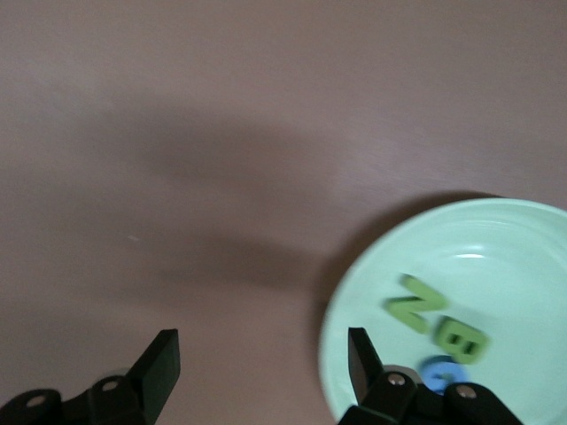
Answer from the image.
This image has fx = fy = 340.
Find a plate. Give the pixel, then the depth in millimetres. -> (x=495, y=257), 220 millimeters
Can you tell how far the blue letter is from the camera? -> About 229 millimeters
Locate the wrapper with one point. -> Not in frame
Point (x=538, y=383) — depth? -> About 231 millimeters
What is the distance between the camera and point (x=12, y=223)? -> About 237 millimeters
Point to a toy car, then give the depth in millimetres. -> Not visible
